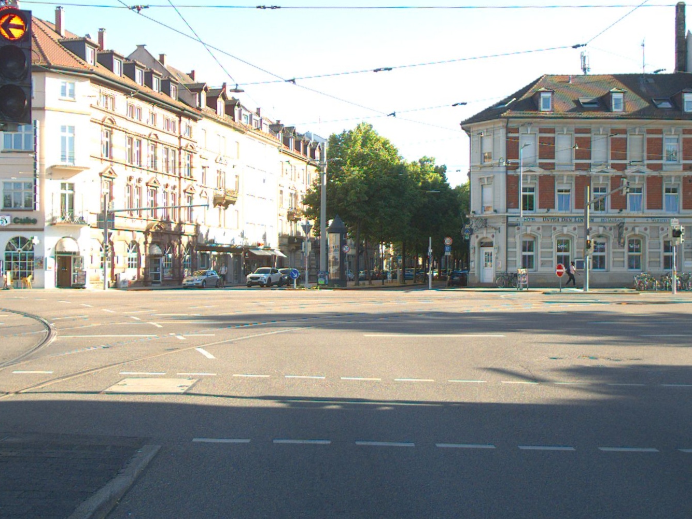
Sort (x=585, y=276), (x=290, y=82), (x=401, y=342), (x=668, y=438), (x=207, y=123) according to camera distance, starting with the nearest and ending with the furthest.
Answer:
(x=668, y=438), (x=401, y=342), (x=290, y=82), (x=585, y=276), (x=207, y=123)

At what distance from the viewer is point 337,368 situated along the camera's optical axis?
457 inches

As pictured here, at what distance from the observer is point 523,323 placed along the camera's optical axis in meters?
20.0

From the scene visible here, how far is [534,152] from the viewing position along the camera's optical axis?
58325 mm

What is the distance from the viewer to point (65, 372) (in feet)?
35.3

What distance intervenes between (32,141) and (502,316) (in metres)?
43.9

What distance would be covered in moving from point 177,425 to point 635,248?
196 feet

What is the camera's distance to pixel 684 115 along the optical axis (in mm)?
58283

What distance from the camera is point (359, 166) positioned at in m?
68.0

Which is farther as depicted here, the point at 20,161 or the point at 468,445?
the point at 20,161

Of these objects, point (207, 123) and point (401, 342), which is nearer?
point (401, 342)

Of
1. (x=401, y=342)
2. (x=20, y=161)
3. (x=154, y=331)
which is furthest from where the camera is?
(x=20, y=161)

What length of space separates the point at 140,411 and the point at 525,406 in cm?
400

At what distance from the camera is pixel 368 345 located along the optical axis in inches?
582

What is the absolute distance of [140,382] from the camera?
9.87 meters

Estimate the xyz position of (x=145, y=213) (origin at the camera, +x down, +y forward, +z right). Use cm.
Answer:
(-350, 6714, -1615)

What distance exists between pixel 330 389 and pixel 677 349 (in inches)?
313

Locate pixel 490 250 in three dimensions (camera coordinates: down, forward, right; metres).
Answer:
(-0.58, 59.17, 10.20)

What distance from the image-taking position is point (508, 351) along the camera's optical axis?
14273 millimetres

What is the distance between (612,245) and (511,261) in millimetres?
7125

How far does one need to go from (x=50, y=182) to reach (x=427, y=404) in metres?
52.7

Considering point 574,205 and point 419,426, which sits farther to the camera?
point 574,205

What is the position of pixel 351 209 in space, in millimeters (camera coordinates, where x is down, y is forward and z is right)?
(-3944, 69960, 459)
